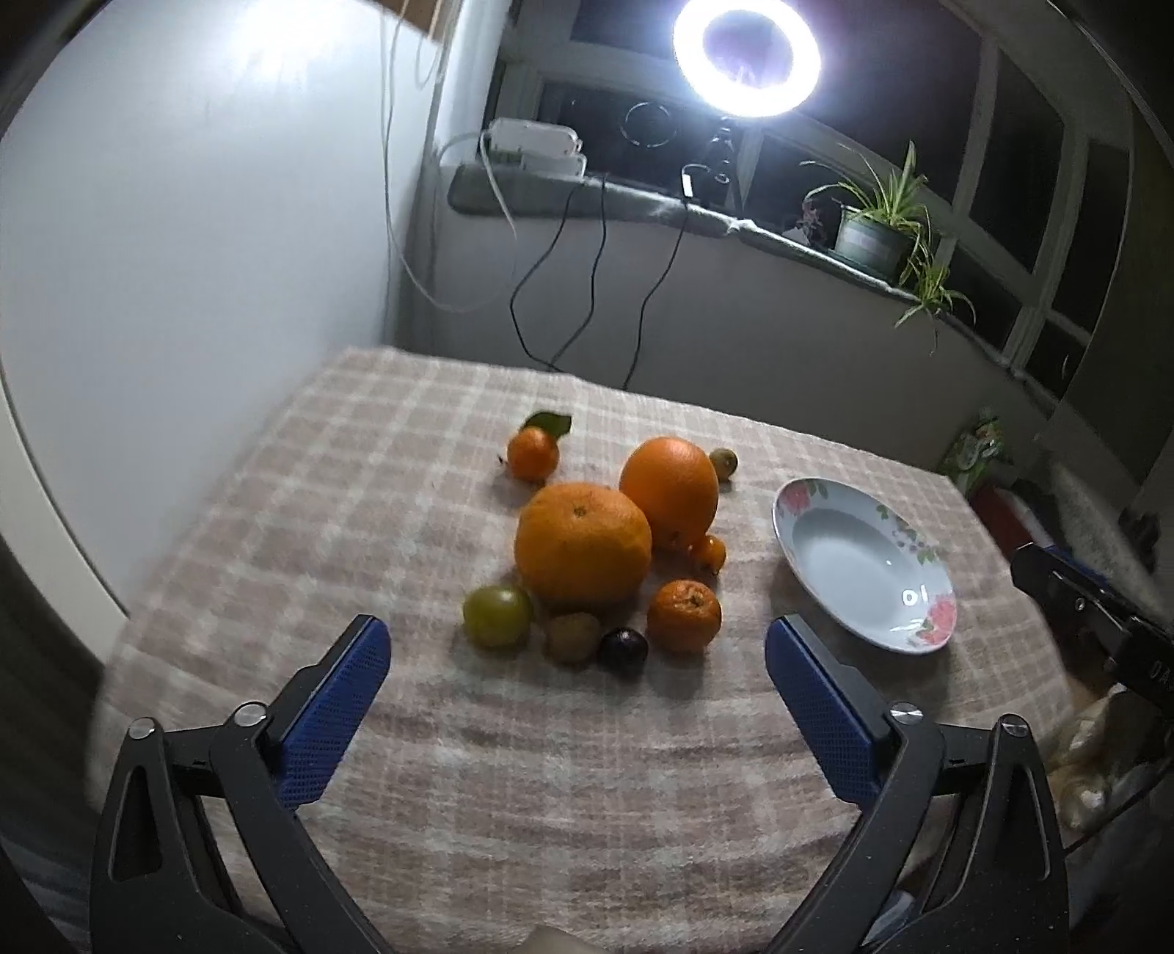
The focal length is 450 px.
Checking: how far is the dark plum at <622, 653> from the potted plant at <876, 228>? Roughly is fine. 83 cm
Verify: width of the green plum at <497, 614> > 1.8 cm? Answer yes or no. yes
I'd like to know which is nearer the camera: the potted plant at <876, 228> or the dark plum at <622, 653>. the dark plum
I need to know which is nearer the camera, the kumquat at <709, 551> or the white box at <533, 141>. the kumquat
Kindly provide the distance between the leafed mandarin at <533, 453> and the empty floral plate at <822, 536>. Roughly is fine. 24 cm
